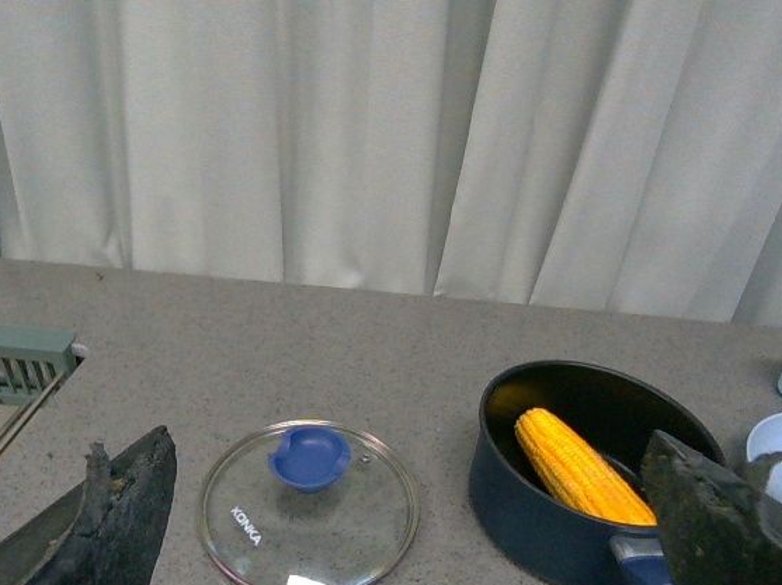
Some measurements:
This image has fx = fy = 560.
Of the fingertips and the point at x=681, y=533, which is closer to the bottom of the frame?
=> The point at x=681, y=533.
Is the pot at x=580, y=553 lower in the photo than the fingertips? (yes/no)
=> Yes.
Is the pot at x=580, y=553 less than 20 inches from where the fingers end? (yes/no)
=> Yes.
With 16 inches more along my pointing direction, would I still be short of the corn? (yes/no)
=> No.
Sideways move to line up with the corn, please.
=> Right by 5.9 inches.
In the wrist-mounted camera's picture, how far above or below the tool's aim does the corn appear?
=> Down by 8.2 inches.
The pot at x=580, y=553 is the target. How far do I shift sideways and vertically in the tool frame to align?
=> Right by 5.4 inches / down by 8.9 inches.
